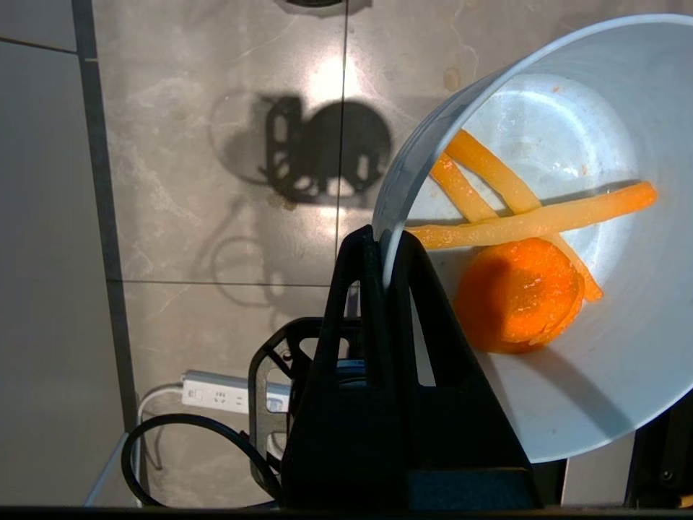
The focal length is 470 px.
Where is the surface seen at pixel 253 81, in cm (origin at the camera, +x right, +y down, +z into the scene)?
(-14.5, -27.8, 72.9)

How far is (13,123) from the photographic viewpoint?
18.66 inches

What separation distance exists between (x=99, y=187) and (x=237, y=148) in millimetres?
236

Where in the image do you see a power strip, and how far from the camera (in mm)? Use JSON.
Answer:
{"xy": [231, 391], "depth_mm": 874}

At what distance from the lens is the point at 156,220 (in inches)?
31.03

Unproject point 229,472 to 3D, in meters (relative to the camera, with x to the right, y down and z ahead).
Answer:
(-0.245, 0.447, 0.974)

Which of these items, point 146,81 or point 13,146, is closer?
point 13,146

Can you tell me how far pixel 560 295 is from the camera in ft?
0.688

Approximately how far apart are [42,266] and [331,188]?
1.425 ft

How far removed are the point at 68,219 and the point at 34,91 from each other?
0.160 metres

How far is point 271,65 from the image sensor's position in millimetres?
724

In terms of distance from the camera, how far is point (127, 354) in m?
0.867

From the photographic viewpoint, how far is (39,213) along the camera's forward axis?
52.4cm

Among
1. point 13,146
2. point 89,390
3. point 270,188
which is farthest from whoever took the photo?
point 270,188

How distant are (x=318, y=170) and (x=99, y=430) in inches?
20.83

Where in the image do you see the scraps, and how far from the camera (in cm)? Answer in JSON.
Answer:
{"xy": [520, 289], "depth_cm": 20.8}

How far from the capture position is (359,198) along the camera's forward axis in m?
0.800

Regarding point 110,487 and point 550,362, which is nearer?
point 550,362

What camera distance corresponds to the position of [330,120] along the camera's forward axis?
0.756 meters

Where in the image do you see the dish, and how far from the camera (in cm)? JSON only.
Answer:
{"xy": [671, 325], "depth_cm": 20.1}
